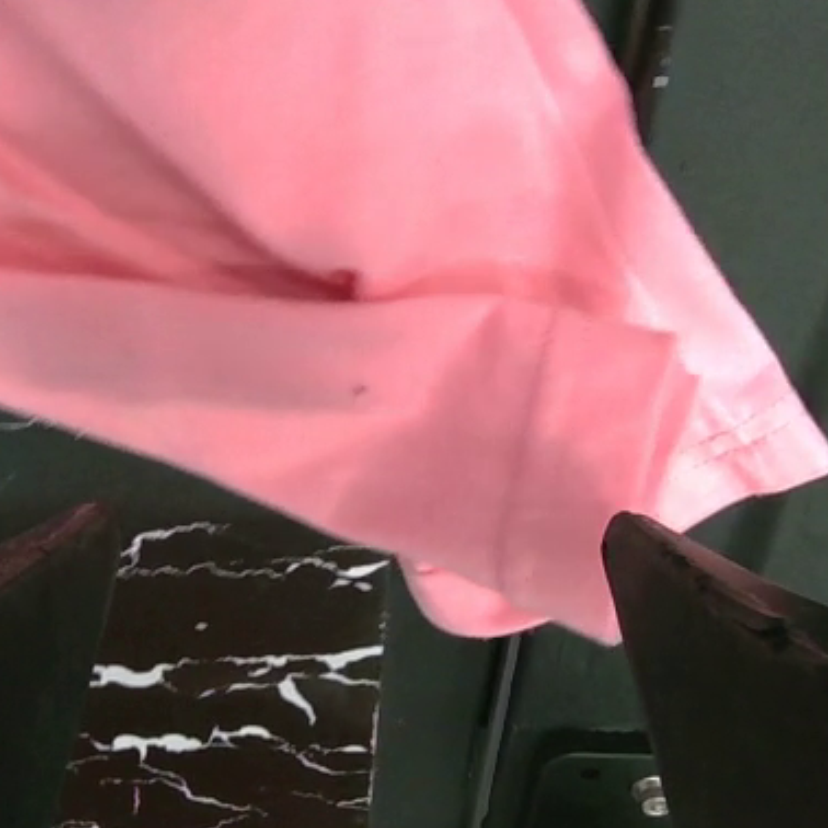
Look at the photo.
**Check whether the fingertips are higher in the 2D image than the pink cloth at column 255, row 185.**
no

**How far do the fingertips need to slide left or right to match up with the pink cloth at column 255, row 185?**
left 21 mm

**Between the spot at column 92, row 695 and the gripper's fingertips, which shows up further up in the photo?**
the gripper's fingertips

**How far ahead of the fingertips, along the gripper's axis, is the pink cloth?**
approximately 57 mm

